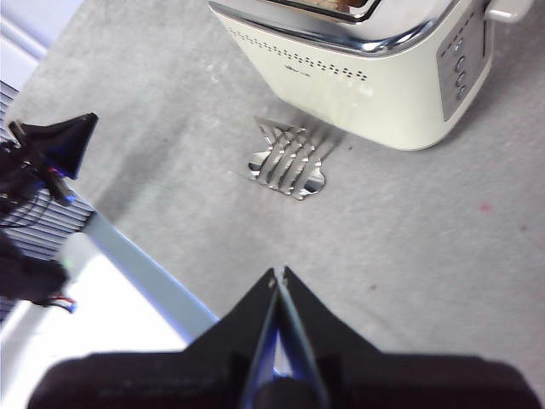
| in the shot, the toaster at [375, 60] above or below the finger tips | Above. |
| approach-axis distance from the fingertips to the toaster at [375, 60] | 20 cm. |
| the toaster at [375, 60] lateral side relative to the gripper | Right. |
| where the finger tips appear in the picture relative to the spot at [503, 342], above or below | Above. |
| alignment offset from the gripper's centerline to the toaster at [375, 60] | 7 cm right; 7 cm up. |
